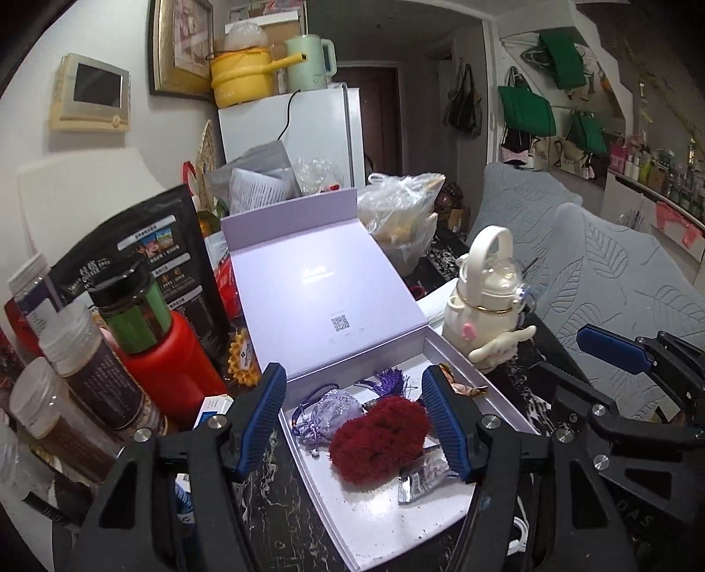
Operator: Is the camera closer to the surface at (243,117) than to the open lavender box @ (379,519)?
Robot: no
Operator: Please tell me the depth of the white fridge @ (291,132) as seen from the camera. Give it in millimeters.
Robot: 800 millimeters
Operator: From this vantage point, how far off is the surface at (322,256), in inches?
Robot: 15.6 inches
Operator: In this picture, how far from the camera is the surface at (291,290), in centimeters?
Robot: 35.9 centimeters
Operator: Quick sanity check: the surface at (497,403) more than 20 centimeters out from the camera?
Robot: yes
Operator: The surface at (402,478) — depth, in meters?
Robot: 0.232 meters
